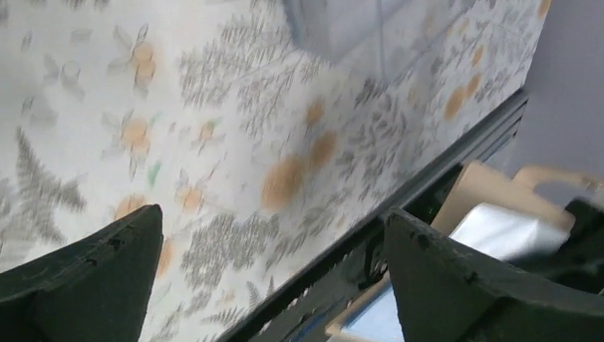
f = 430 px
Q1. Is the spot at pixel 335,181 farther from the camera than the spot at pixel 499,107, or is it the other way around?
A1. The spot at pixel 499,107, by depth.

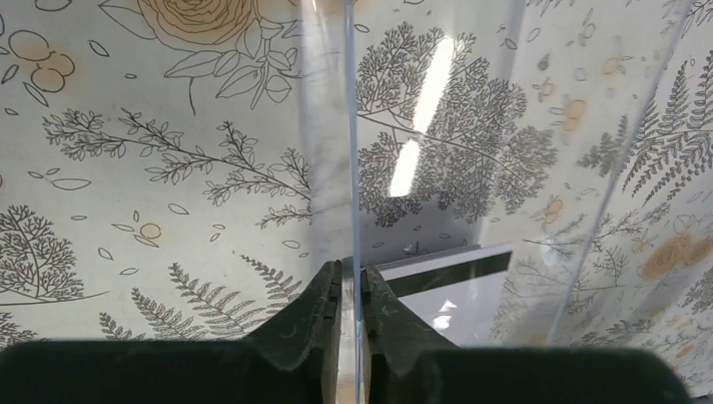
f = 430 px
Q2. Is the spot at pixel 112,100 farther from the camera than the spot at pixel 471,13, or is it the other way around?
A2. The spot at pixel 471,13, by depth.

